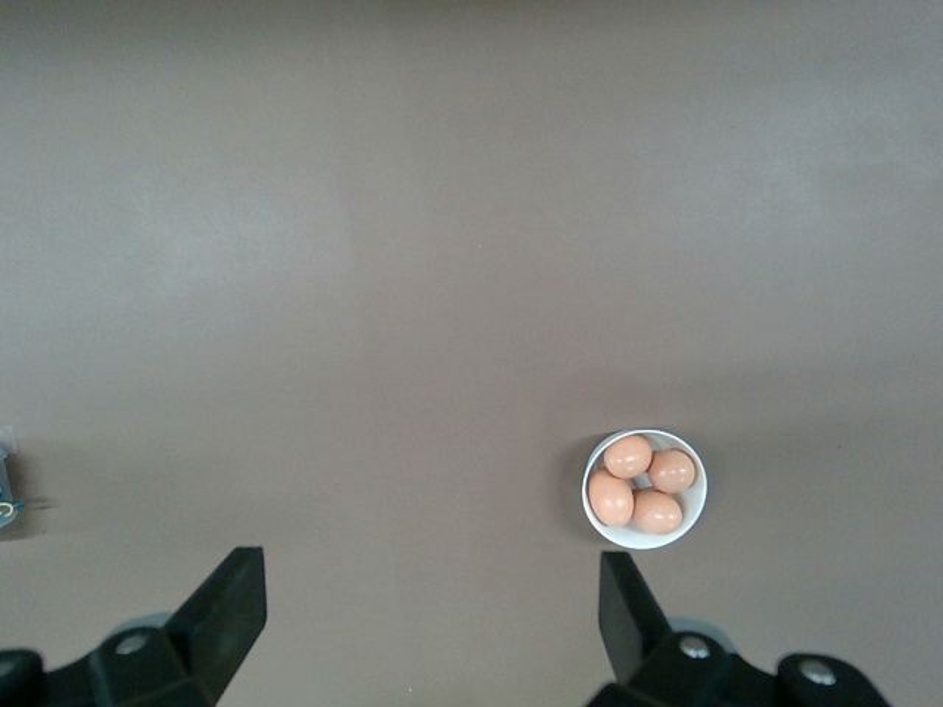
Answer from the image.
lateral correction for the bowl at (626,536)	right
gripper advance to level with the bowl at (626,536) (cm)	37
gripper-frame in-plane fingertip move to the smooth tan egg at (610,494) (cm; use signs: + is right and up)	[+14, -12]
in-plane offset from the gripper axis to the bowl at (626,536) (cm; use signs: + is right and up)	[+16, -16]
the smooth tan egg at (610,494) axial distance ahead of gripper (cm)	37
